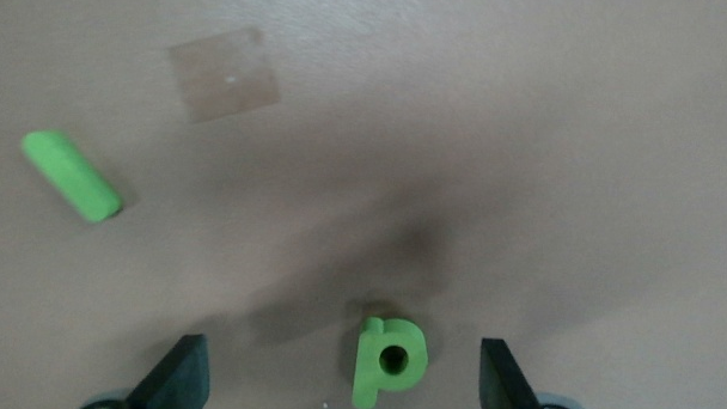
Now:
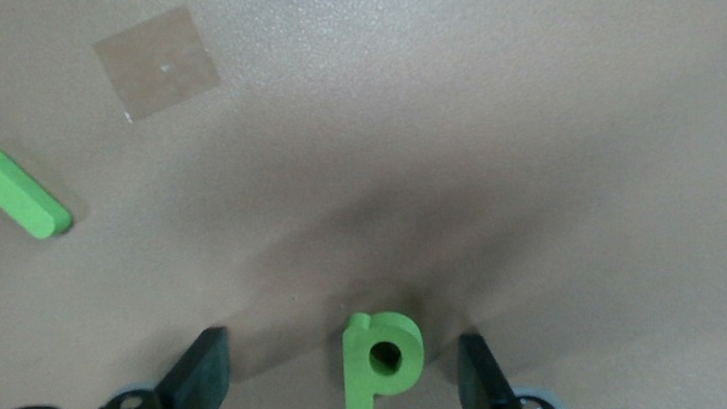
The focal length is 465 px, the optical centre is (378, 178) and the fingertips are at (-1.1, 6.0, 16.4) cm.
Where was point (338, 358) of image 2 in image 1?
[349, 355]
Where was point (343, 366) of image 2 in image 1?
[355, 364]
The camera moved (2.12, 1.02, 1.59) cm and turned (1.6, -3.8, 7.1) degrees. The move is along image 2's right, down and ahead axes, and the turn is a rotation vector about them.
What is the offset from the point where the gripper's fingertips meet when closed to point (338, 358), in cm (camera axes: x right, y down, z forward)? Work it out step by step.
Same point in image 1: (349, 355)
Lens distortion: small
Without the rotation = (349, 355) rotated by (-1.6, 3.8, -7.1) degrees = (403, 370)
Parallax in x = 403 - 338 = 65 px
Pixels from centre = 403 - 378 = 25 px
Depth = (focal length * move right - pixels from centre * move ahead) / parallax = (465 * 2.12 - 25 * 1.59) / 65 = (985.8 - 39.75) / 65 = 946.05 / 65 = 14.6 cm
Right of the camera = (x - centre x) * depth / focal length = (338 - 378) * 14.6 / 465 = -1.3 cm
Down from the camera = (y - centre y) * depth / focal length = (358 - 178) * 14.6 / 465 = 5.7 cm
From the fingertips = (right, down, depth) - fingertips = (-1.3, 5.7, 14.6) - (-1.1, 6.0, 16.4) = (-0.2, -0.3, -1.8) cm
Between the fingers? yes
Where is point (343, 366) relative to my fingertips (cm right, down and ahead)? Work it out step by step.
Same point in image 1: (355, 364)
Lens distortion: small
Without the rotation = (355, 364) rotated by (-1.6, 3.8, -7.1) degrees = (410, 379)
Parallax in x = 410 - 343 = 67 px
Pixels from centre = 410 - 378 = 32 px
Depth = (focal length * move right - pixels from centre * move ahead) / parallax = (465 * 2.12 - 32 * 1.59) / 67 = (985.8 - 50.88) / 67 = 934.92 / 67 = 14.0 cm
Right of the camera = (x - centre x) * depth / focal length = (343 - 378) * 14.0 / 465 = -1.1 cm
Down from the camera = (y - centre y) * depth / focal length = (366 - 178) * 14.0 / 465 = 5.7 cm
From the fingertips = (right, down, depth) - fingertips = (-1.1, 5.7, 14.0) - (-1.1, 6.0, 16.4) = (0.0, -0.3, -2.4) cm
Between the fingers? yes
